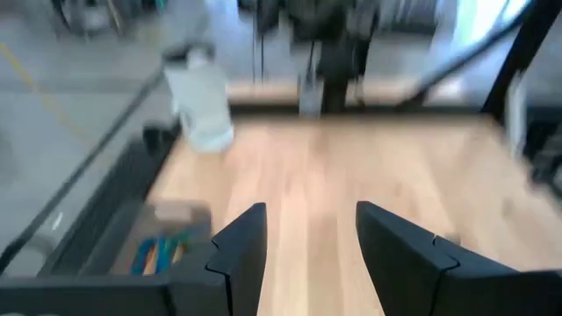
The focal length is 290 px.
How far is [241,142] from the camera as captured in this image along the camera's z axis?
0.64 m

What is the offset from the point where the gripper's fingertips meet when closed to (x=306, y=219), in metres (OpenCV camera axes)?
(0.030, 0.080, 0.374)

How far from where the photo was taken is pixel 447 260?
0.06 metres

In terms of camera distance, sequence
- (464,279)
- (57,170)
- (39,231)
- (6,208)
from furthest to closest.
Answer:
(57,170)
(6,208)
(39,231)
(464,279)

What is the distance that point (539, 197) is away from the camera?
500 mm

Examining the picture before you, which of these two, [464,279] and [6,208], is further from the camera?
[6,208]

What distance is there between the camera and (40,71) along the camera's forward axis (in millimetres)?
2987

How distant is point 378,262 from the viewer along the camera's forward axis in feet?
0.28

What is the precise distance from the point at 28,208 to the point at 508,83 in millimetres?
2245

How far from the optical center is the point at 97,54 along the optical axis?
3.30 m

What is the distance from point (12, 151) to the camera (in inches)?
79.64

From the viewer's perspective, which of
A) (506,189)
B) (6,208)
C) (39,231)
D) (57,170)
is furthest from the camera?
(57,170)

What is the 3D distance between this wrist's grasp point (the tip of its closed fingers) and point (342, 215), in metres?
0.39

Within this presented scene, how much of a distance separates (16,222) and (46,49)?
292.3 centimetres

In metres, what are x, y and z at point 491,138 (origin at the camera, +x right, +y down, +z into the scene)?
(0.461, -0.050, 0.624)

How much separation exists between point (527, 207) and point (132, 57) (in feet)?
12.09

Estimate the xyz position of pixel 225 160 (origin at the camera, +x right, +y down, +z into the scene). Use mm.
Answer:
(-122, -2, 600)

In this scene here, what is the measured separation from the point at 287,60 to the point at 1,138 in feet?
8.31

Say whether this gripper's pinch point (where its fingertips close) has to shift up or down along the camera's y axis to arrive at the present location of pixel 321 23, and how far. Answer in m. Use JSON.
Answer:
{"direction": "up", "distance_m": 0.182}

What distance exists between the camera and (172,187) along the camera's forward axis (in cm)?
54.6

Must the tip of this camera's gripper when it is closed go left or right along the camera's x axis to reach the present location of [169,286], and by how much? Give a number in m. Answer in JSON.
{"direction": "left", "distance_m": 0.024}

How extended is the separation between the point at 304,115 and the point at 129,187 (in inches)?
24.64

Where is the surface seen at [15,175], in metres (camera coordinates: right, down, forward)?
(-1.748, 0.098, 1.835)

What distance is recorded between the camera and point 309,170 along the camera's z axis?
0.57 meters

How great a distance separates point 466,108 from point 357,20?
0.49 metres

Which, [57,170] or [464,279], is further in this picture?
[57,170]
